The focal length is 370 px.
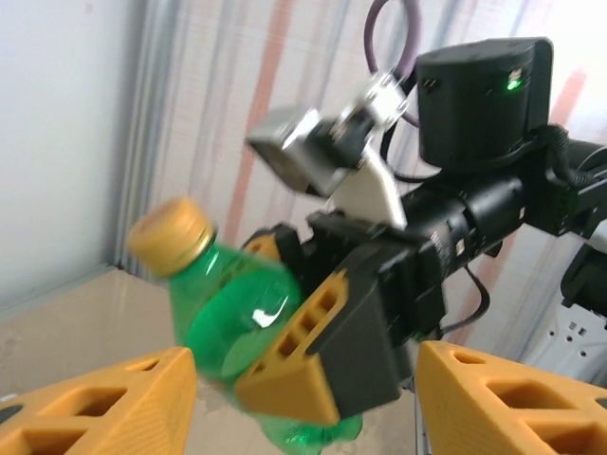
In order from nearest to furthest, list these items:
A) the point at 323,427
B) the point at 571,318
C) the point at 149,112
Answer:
the point at 323,427 → the point at 571,318 → the point at 149,112

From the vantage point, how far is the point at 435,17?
2.058ft

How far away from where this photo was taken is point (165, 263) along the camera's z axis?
138 millimetres

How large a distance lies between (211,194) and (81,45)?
370 mm

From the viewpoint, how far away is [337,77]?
697 mm

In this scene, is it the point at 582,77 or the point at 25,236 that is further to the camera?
the point at 25,236

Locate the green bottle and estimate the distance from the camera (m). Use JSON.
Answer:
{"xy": [237, 313], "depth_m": 0.150}

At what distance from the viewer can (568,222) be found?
0.226 metres

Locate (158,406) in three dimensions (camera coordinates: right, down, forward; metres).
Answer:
(-0.028, 0.036, 0.073)

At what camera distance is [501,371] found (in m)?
0.073

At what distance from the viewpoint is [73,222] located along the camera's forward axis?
81.0 cm

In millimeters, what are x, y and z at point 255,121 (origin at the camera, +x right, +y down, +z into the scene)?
(-90, -211, 755)

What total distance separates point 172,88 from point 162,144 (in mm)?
122

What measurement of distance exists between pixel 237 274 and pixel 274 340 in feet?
0.103

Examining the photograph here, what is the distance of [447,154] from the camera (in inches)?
8.00

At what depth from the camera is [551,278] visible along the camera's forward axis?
669 millimetres

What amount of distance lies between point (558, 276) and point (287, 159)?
0.699 metres

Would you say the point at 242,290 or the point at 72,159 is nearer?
the point at 242,290
